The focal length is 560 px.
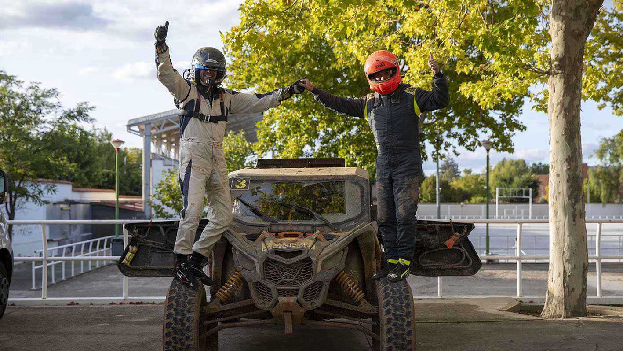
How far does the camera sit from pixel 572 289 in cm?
768

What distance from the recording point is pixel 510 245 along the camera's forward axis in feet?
81.4

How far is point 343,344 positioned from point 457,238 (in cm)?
179

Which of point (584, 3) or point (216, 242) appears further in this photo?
point (584, 3)

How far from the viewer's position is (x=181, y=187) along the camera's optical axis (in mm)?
5367

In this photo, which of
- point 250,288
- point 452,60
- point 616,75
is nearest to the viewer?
point 250,288

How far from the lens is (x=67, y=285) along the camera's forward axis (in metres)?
17.1

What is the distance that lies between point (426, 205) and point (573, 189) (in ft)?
138

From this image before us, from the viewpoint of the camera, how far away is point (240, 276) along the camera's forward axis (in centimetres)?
521

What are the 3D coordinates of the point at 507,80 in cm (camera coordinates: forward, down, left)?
(956, -161, -334)

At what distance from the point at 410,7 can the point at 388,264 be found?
5.44m

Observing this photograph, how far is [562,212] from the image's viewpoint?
7.76m

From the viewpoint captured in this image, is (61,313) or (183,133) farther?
(61,313)

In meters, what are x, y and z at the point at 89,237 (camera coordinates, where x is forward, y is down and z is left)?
(39.31, 4.31, 15.50)

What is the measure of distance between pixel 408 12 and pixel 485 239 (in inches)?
624

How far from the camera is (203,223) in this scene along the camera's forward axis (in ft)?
20.6

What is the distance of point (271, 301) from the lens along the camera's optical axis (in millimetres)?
4738

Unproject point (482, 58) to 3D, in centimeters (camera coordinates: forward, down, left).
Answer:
(1891, -393, -575)

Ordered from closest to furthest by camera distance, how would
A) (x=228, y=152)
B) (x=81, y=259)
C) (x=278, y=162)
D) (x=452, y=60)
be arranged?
(x=278, y=162), (x=81, y=259), (x=452, y=60), (x=228, y=152)

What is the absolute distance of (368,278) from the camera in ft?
18.0

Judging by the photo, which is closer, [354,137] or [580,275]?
[580,275]

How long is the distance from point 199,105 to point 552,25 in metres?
5.31

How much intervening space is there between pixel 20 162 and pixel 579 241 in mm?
24225
